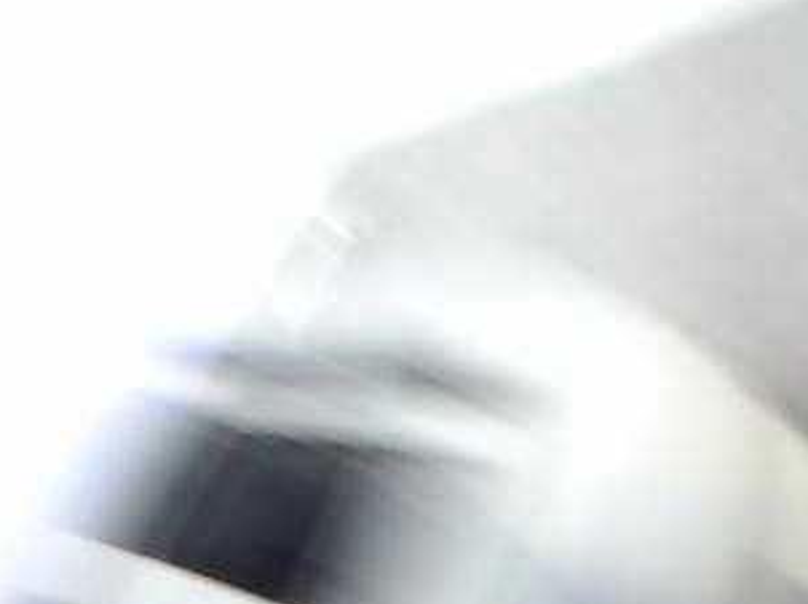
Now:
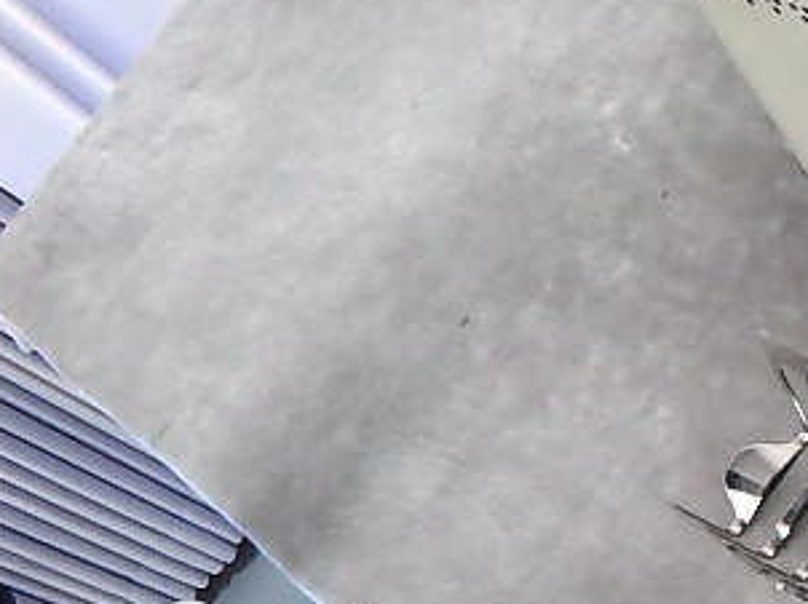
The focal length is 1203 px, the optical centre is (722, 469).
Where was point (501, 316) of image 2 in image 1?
out of view
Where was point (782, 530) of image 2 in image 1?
out of view
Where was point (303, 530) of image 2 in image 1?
out of view
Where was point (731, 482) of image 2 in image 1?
out of view
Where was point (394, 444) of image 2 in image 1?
out of view
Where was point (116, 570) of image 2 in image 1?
out of view
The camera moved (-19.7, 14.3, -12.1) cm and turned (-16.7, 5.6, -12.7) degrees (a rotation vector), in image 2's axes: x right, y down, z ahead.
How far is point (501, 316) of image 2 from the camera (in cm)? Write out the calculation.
Match in image 1: out of view, so can't triangulate
Depth ≈ 60.1 cm
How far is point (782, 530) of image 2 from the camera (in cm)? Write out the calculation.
Match in image 1: out of view, so can't triangulate
Depth ≈ 47.1 cm
